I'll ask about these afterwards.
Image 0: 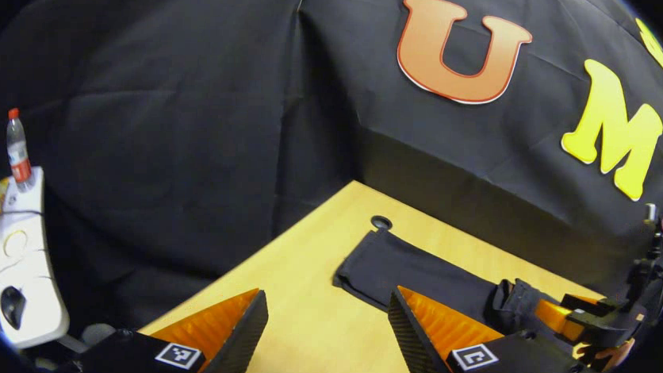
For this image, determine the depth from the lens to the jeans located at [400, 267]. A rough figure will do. Around 18 in
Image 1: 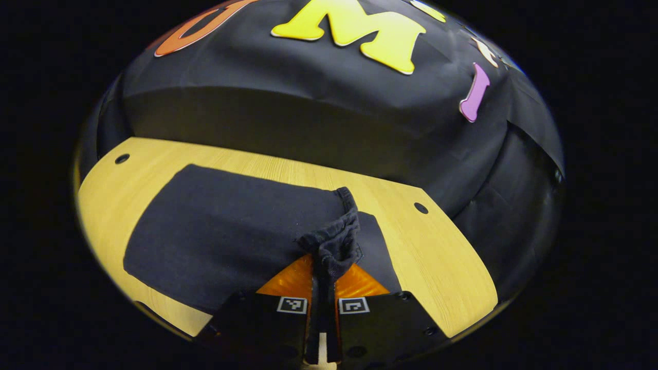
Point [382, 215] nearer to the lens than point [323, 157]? Yes
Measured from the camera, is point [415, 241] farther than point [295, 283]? Yes
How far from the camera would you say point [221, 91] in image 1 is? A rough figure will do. Around 9 in
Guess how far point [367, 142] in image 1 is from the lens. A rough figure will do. Around 15 in
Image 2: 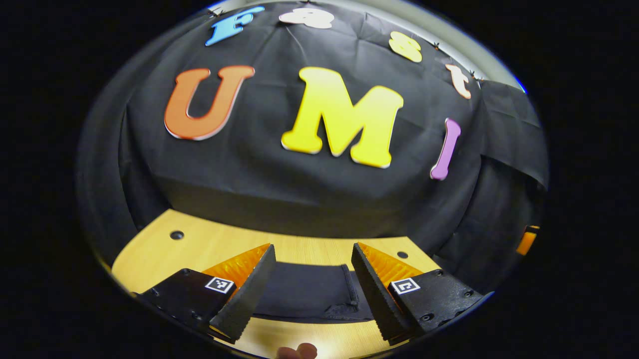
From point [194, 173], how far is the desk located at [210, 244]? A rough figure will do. Around 10 in
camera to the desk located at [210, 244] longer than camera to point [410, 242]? No
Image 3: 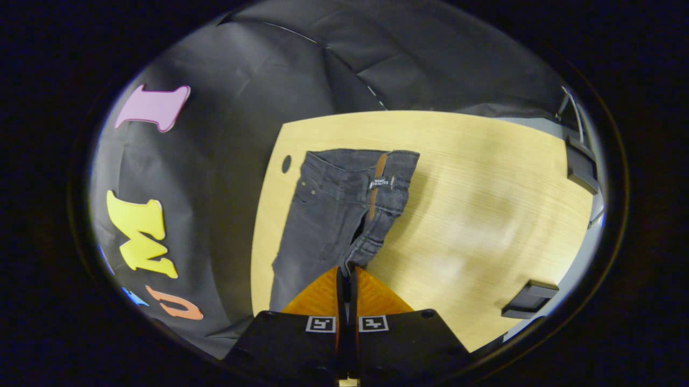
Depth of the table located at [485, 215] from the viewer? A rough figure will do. Around 6 in
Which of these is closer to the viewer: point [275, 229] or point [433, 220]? Point [433, 220]
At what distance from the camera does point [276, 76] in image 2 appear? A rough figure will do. Around 14 in
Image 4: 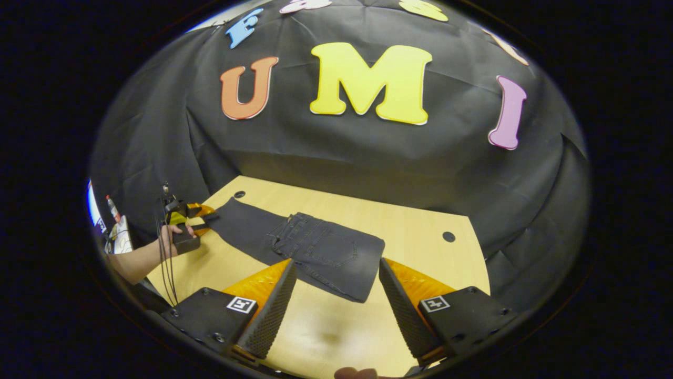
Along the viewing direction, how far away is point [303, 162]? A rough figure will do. Around 25 in
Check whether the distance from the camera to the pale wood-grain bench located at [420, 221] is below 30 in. Yes
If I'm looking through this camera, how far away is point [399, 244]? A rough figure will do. Around 19 in
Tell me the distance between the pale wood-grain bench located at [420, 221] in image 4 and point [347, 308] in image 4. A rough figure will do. Around 17 in
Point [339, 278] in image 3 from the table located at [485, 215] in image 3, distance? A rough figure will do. Around 7 in
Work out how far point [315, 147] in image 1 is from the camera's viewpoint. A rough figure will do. Around 14 in
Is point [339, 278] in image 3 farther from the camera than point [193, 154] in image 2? No
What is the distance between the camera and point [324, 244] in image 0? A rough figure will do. Around 20 in
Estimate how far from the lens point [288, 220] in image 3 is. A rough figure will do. Around 15 in
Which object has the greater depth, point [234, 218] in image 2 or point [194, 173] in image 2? Point [234, 218] in image 2
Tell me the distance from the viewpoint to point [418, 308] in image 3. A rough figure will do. Around 7 in
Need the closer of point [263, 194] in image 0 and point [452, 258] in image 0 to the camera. Point [452, 258] in image 0
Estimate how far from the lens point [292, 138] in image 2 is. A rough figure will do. Around 16 in
